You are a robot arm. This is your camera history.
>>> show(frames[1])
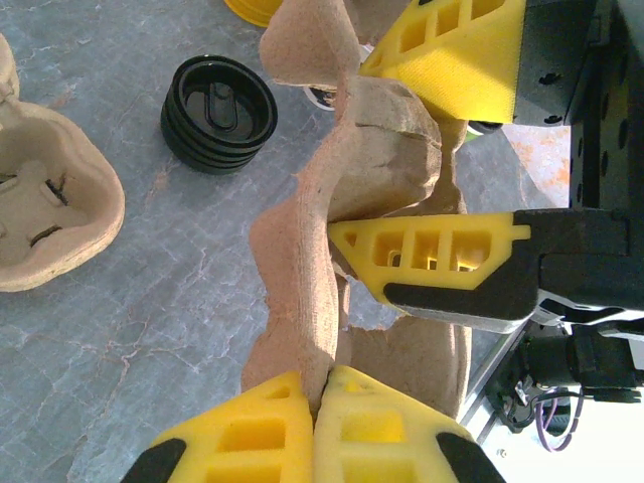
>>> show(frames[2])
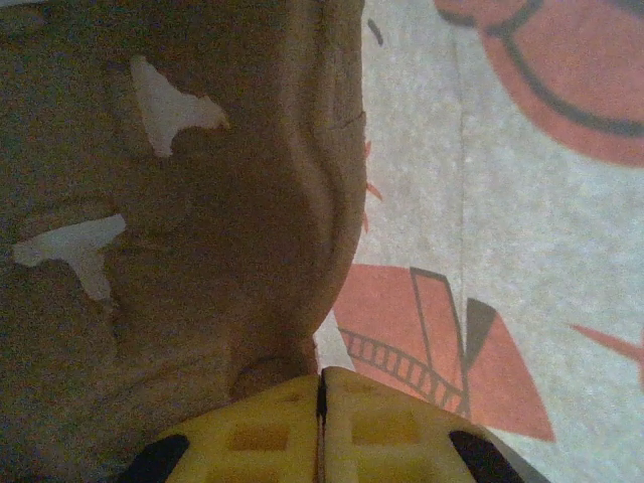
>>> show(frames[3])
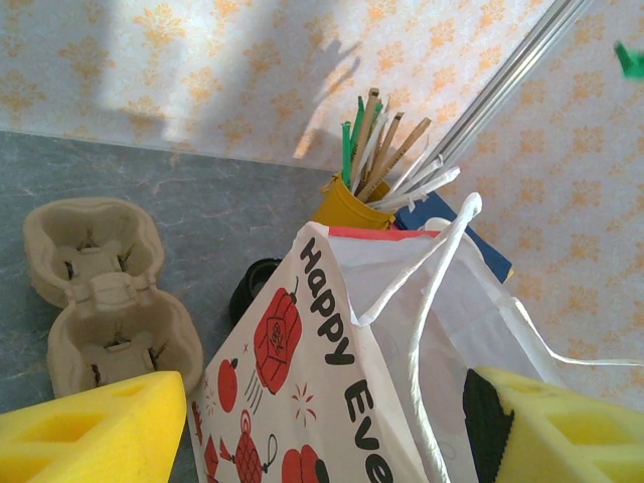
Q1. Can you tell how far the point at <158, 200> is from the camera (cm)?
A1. 51.4

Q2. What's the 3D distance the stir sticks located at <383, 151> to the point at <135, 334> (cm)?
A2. 38.6

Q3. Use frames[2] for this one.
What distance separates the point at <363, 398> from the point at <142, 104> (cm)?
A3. 7.8

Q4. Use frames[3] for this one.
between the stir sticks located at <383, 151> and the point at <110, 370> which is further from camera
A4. stir sticks located at <383, 151>

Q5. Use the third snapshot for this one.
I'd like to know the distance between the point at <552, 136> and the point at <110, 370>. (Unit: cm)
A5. 78.8

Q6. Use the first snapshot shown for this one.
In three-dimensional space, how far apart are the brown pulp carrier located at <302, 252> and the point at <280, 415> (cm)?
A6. 3.0

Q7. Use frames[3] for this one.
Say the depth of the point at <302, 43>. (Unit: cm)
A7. 57.4

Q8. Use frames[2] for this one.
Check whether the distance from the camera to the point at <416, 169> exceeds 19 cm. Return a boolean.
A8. False

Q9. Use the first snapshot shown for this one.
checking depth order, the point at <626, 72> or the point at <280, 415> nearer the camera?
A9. point at <280, 415>

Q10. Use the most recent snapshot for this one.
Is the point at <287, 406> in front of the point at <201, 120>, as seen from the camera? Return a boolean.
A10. True

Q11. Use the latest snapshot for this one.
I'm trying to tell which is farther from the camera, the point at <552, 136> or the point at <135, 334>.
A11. point at <552, 136>

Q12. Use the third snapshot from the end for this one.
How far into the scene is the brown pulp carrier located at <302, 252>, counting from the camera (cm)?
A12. 7.9

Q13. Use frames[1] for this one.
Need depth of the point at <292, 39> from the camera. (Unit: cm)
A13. 11.3

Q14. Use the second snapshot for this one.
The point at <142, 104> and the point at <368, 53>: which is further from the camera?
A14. point at <368, 53>

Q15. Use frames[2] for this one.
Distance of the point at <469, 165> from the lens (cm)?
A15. 13.1

